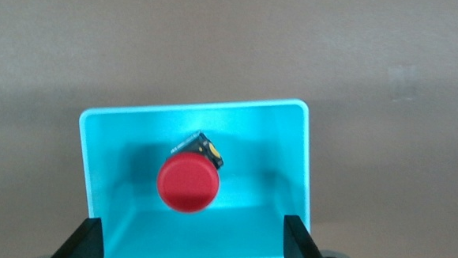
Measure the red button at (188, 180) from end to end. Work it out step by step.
Real size ≈ 3.8 cm
Edges: (171, 207), (205, 157)
Apparent size = sqrt((205 - 171)^2 + (207 - 157)^2) = 60 px
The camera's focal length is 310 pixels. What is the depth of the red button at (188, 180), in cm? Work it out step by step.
Depth = focal length * real size / apparent size = 310 * 3.8 / 60 = 19.6 cm
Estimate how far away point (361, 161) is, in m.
0.270
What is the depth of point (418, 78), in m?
0.262
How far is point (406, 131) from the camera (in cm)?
26.7
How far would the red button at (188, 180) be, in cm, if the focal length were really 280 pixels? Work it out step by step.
Depth = focal length * real size / apparent size = 280 * 3.8 / 60 = 17.7 cm
